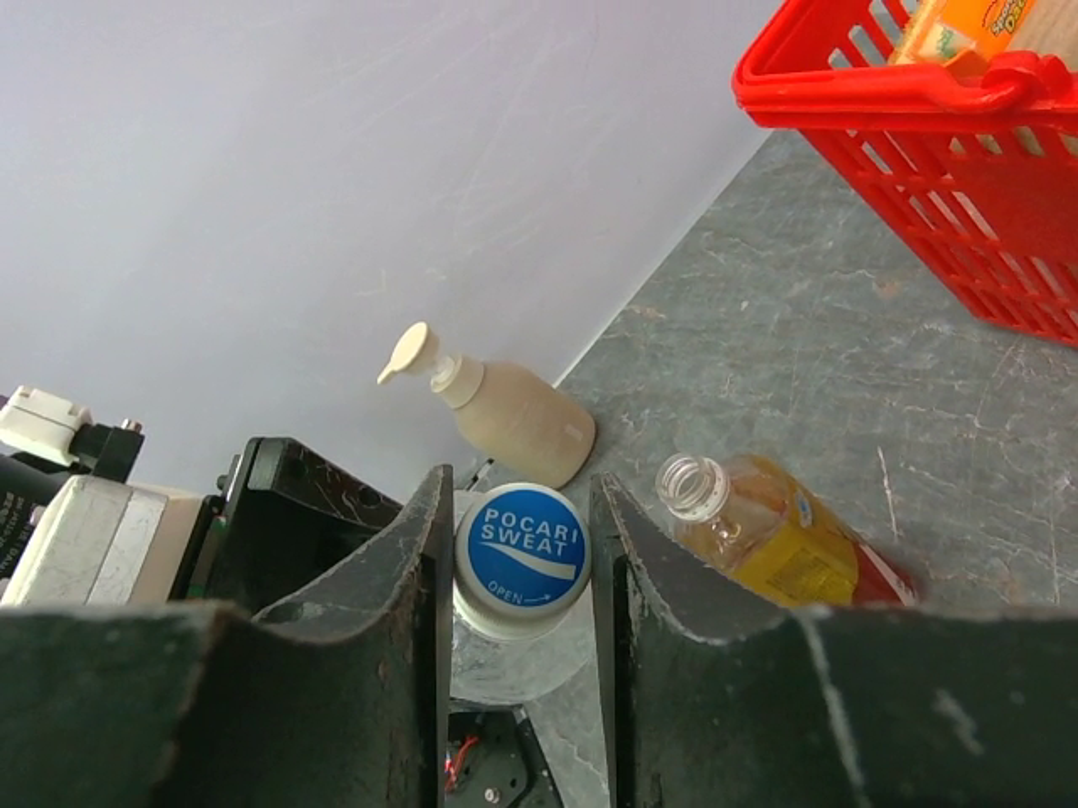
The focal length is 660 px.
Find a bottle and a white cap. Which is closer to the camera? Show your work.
Bottle: pixel (522, 421), depth: about 59.0 cm
White cap: pixel (511, 537), depth: about 10.3 cm
Compare the depths: 10.3 < 59.0
Closer: white cap
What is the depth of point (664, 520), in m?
0.534
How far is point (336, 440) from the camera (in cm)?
76.4
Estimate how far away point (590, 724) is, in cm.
4.8
